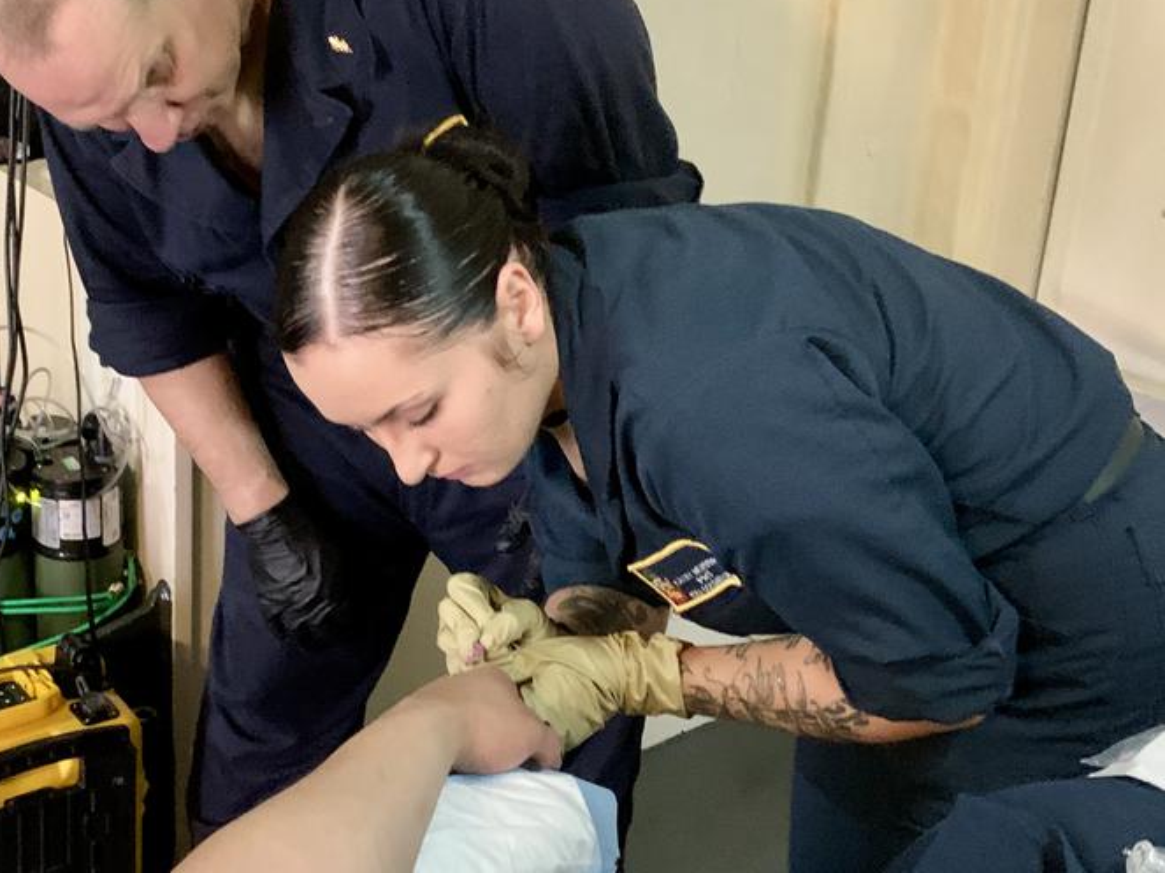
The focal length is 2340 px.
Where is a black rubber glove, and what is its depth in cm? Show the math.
Position in the image: (297, 575)
Edges: (271, 508), (324, 645)
Apparent size = √((324 - 271)² + (645 - 508)²) = 147 px
True size ≈ 15.4 cm
Distance = focal length · true size / apparent size = 2340 · 15.4 / 147 = 245.1 cm
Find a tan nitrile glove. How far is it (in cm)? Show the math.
Position in the image: (598, 680)
Edges: (505, 673), (680, 675)
Apparent size = √((680 - 505)² + (675 - 673)²) = 175 px
True size ≈ 15.1 cm
Distance = focal length · true size / apparent size = 2340 · 15.1 / 175 = 201.9 cm
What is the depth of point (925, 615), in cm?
178.8
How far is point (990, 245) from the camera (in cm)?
306.6
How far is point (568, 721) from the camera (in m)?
1.979
